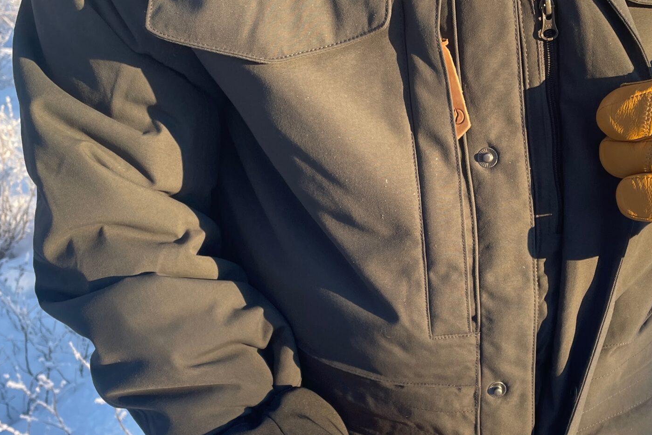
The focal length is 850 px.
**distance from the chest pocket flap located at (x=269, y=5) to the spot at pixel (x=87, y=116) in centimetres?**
13.4

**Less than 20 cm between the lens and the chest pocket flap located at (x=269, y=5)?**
No

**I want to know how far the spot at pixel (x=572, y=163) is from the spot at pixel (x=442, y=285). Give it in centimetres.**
11.0

